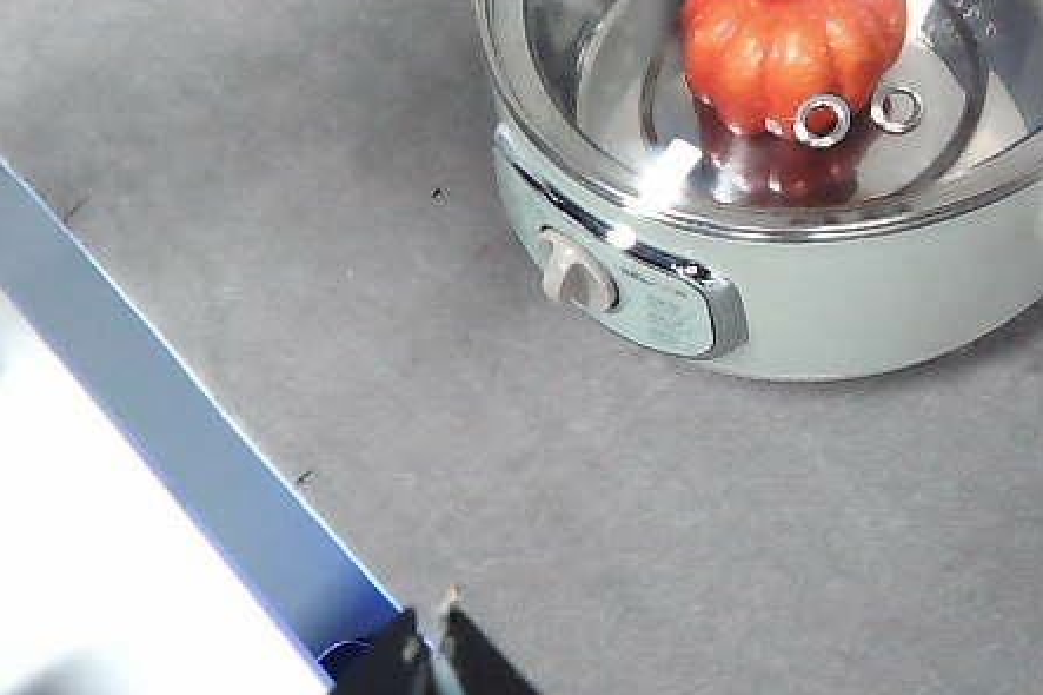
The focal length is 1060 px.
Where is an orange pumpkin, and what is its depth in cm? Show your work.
Pixel: (785, 22)
Edges: (683, 37), (902, 37)
Size in the image = 902 − 683 = 219 px
Real size ≈ 7.8 cm
Depth = focal length × real size ÷ size in the image = 1060 × 7.8 ÷ 219 = 37.8 cm
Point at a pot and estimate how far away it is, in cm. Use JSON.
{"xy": [775, 257], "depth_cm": 33.5}
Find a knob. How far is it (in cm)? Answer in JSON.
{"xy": [578, 279], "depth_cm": 39.3}
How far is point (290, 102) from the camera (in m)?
0.572
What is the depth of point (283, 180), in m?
0.556
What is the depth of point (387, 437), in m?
0.491
